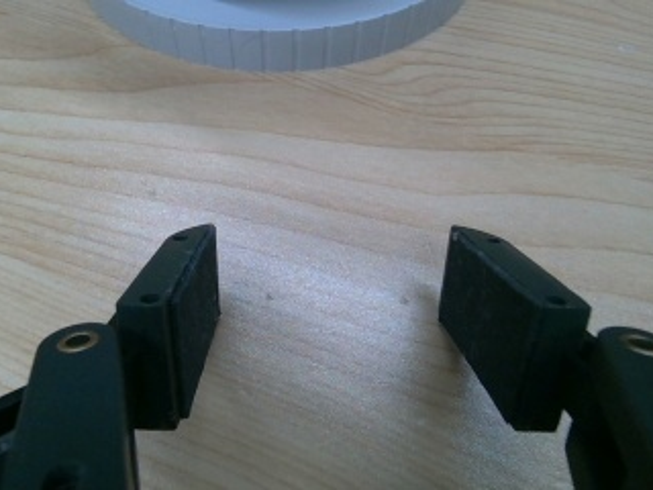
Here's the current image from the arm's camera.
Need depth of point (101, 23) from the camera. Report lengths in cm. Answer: 15.6 cm
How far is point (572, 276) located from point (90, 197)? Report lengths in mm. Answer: 130 mm
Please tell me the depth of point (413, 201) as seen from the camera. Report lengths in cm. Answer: 12.5 cm
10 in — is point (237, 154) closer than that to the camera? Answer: yes
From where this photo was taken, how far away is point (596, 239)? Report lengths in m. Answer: 0.123 m
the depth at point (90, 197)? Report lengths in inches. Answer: 4.7 in
